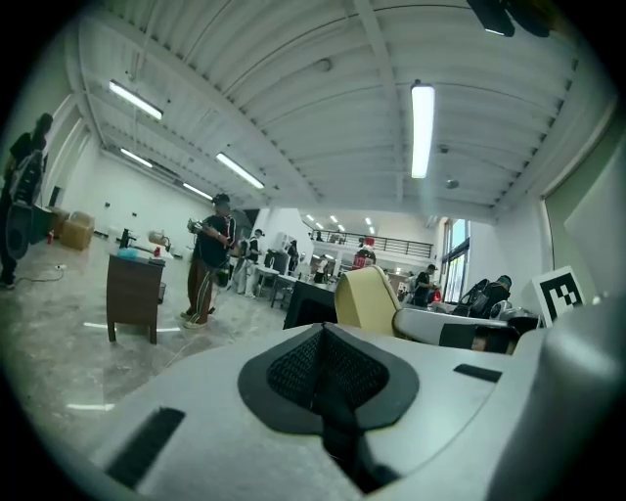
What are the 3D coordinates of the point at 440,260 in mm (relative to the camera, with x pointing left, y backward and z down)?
(-4903, -4826, 430)

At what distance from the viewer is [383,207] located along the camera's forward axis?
2751 millimetres

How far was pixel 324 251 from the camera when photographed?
5.303m

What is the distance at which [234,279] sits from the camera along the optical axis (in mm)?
3549

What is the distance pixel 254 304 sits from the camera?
3.046 meters

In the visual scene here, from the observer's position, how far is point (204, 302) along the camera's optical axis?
1.461 meters

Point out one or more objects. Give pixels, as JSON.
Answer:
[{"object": "container", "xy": [368, 299]}, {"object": "wooden side table", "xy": [134, 293]}]

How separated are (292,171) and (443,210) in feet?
9.635

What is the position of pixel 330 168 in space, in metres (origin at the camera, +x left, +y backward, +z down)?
(-0.245, -2.451, -1.459)

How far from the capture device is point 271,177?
123.58 inches

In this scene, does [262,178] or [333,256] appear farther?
[333,256]

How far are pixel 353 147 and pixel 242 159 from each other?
7.504 ft

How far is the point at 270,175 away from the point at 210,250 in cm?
231.6

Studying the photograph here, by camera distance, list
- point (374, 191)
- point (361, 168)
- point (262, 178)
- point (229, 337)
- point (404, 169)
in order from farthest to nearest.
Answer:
point (262, 178) → point (374, 191) → point (361, 168) → point (404, 169) → point (229, 337)

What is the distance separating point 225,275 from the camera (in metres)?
1.690

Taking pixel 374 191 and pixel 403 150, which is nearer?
pixel 403 150

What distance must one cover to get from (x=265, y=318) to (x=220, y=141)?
134.94 inches

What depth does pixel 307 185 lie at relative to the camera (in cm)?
305.8
